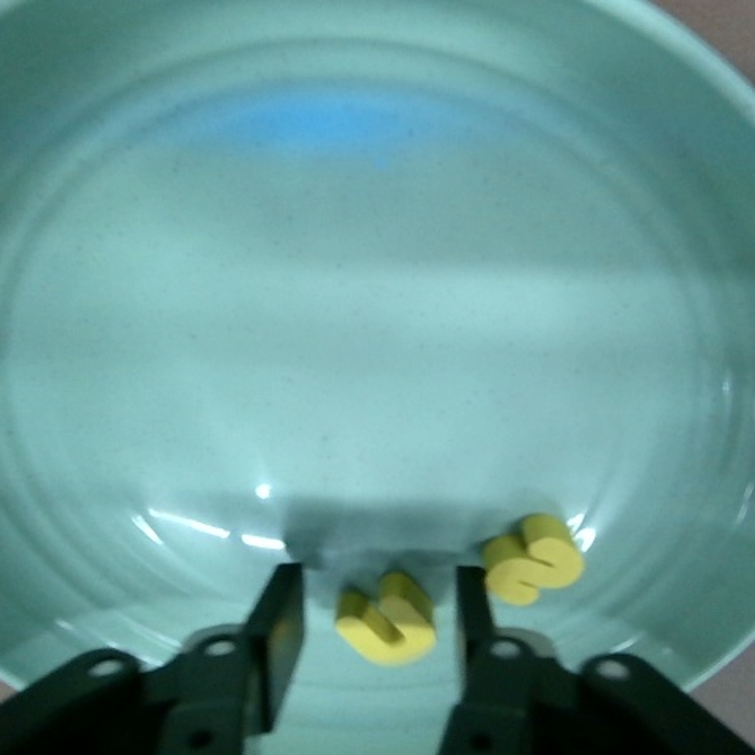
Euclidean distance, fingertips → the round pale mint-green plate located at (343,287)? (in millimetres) Roughly 90 mm.
